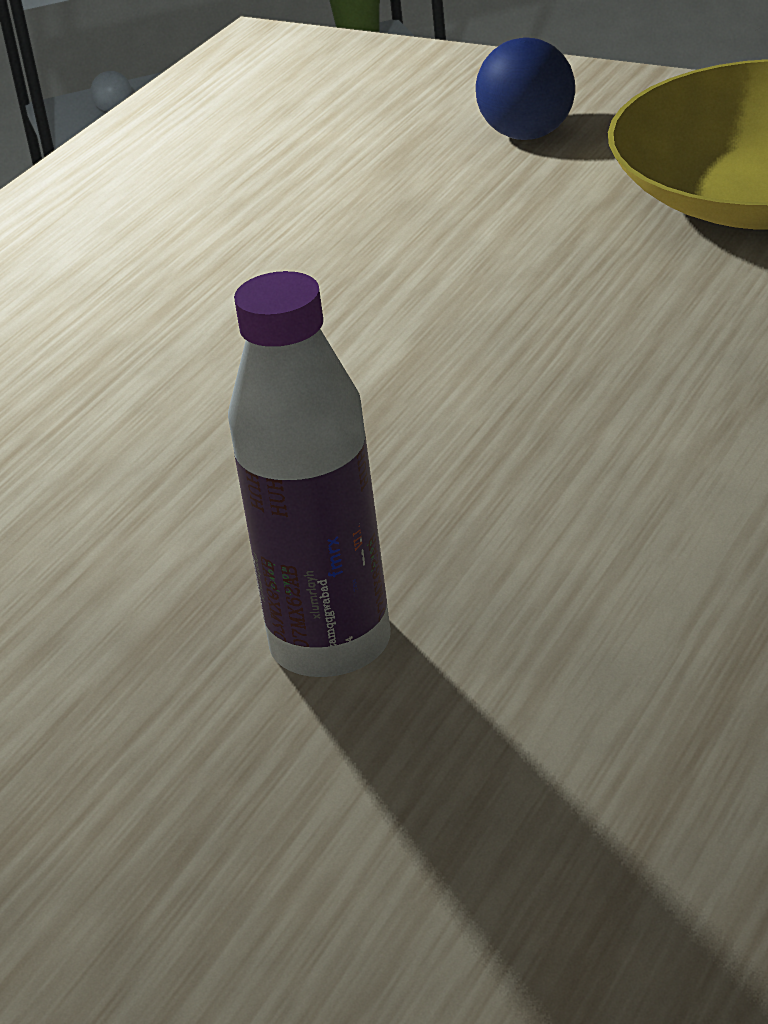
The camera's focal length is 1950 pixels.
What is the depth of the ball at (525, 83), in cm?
106.2
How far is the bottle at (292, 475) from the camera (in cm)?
72.0
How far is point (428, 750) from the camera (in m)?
0.715
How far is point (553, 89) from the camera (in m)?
1.082
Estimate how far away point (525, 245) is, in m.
1.017
